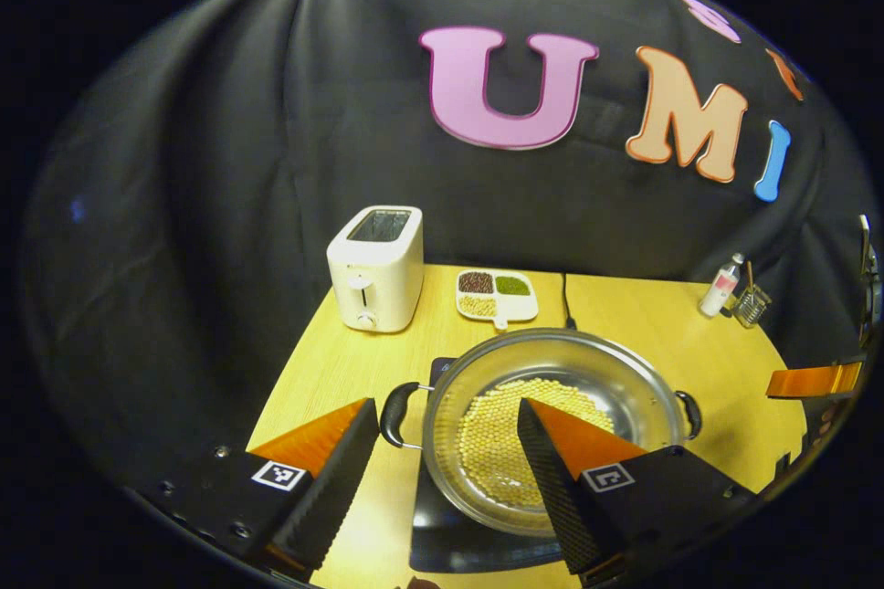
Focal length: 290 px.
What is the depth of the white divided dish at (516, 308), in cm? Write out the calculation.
Real size ~ 16.3 cm
Edges: (456, 299), (536, 299)
Size in the image = 536 - 456 = 80 px
Distance = focal length * real size / size in the image = 290 * 16.3 / 80 = 59.1 cm
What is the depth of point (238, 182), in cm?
42.5
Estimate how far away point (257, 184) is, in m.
0.461
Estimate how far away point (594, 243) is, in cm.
61.0
